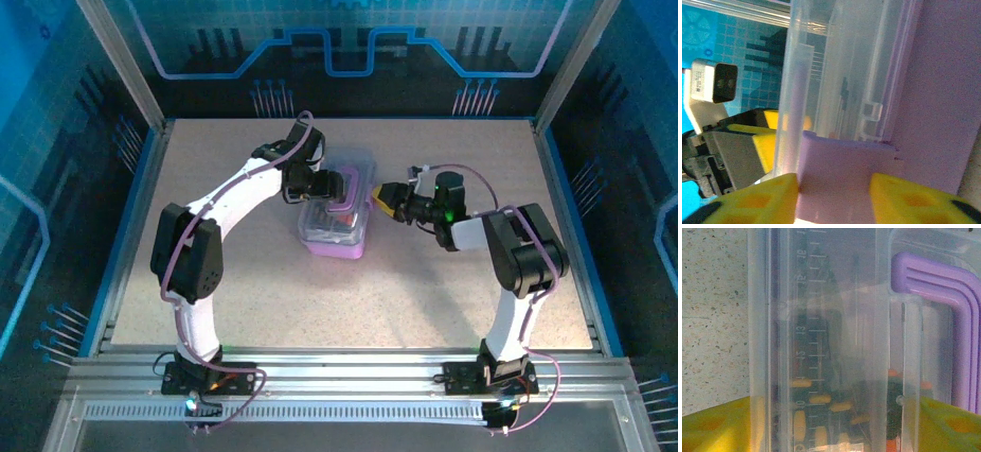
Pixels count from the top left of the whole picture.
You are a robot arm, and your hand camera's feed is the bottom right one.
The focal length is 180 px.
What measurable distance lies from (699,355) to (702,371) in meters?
0.016

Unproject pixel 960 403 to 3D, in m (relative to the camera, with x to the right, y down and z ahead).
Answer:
(0.093, 0.046, 0.130)

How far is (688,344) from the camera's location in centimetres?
16.8

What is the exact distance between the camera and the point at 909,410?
0.084 metres

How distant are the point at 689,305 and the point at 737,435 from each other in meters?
0.151

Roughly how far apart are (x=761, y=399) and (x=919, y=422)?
7.0cm

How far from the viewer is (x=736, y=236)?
0.573 ft

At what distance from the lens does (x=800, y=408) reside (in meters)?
0.079

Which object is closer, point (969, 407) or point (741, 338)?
point (969, 407)

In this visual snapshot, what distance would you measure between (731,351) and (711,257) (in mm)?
91

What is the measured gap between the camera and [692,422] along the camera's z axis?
0.068 metres

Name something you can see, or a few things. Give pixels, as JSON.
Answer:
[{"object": "lid", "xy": [822, 298]}, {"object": "purple handle", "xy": [957, 321]}]

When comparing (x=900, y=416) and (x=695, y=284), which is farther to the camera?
(x=695, y=284)

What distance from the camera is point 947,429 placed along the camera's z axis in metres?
0.063

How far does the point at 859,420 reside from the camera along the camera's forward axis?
8.6 cm

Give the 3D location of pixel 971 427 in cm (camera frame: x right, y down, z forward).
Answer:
(5.2, 3.3, 6.7)

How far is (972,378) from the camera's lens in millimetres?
132

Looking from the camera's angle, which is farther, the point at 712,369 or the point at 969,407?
the point at 712,369
